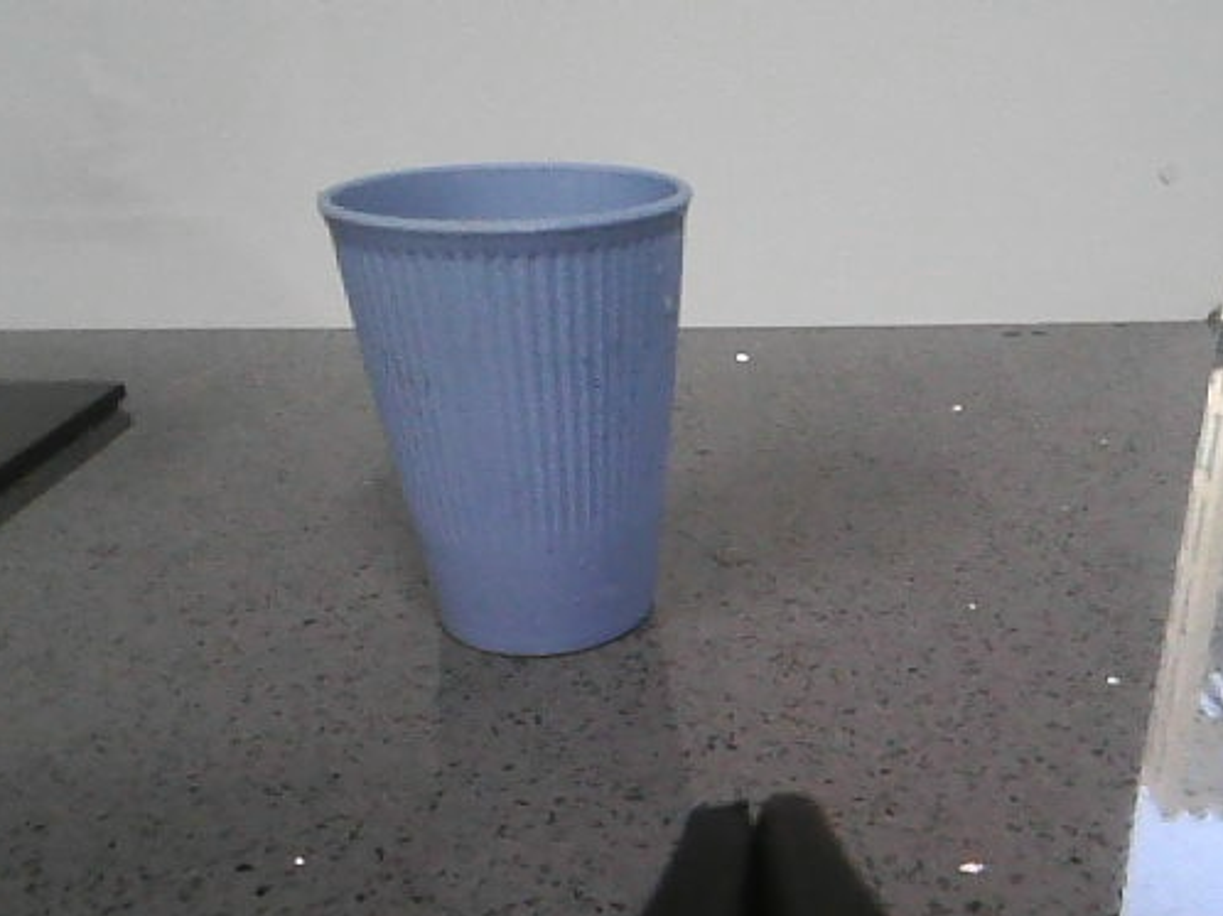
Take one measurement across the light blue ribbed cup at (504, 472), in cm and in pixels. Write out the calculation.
Real span ≈ 12.4 cm
Edges: (504, 165), (504, 652)
Apparent span = 652 - 165 = 487 px
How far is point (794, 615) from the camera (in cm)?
31.6
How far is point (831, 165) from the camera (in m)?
0.53
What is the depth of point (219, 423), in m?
0.45
